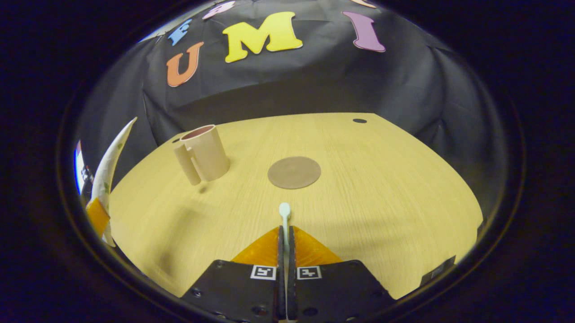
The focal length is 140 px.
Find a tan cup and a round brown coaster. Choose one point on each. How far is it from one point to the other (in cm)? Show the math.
Tan cup: at (198, 148), depth ≈ 21.7 cm
Round brown coaster: at (294, 172), depth ≈ 26.4 cm
Difference across the image ≈ 17.6 cm
Depth difference = 26.4 - 21.7 = 4.7 cm
Total distance = √(difference across the image² + depth difference²) = √(17.6² + 4.7²) = 18.2 cm
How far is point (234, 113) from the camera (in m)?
0.617
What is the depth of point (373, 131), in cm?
39.6
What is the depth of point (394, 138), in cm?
34.7
